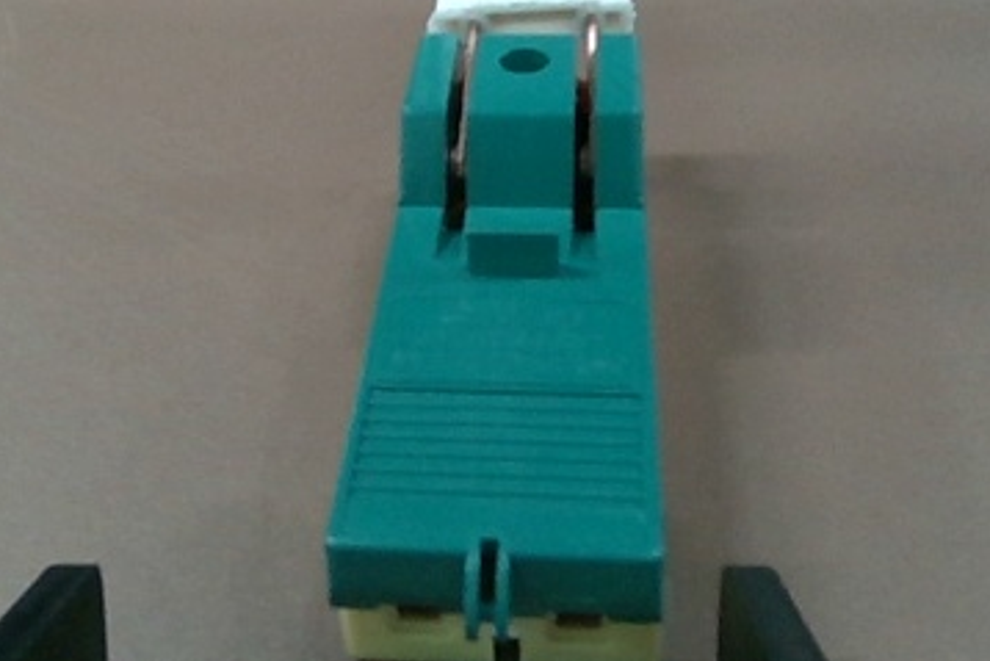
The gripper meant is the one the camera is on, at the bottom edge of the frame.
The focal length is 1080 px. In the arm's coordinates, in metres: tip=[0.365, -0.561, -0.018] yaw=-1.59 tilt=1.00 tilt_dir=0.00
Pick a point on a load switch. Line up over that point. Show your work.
Load switch: pixel (515, 355)
Spot straight below the gripper: (411, 632)
Error right in the picture ≈ 0.018 m
Error up in the picture ≈ 0.021 m
Picture right, in the arm's axes = (cos(yaw), sin(yaw)) = (cos(-1.59), sin(-1.59)) = (-0.019, -1.000)
Picture up, in the arm's axes = (-sin(yaw), cos(yaw)) = (1.000, -0.019)
Move = error right × picture right + error up × picture up = 0.018 × (-0.019, -1.000) + 0.021 × (1.000, -0.019) = (0.021, -0.018) m
Target = tip + move = (0.365, -0.561) + (0.021, -0.018) = (0.386, -0.579) m
Length of the move = √(0.021² + (-0.018)²) = 0.028 m
Already lined up (within 0.02 m)? 0.028 ≥ 0.02, so no
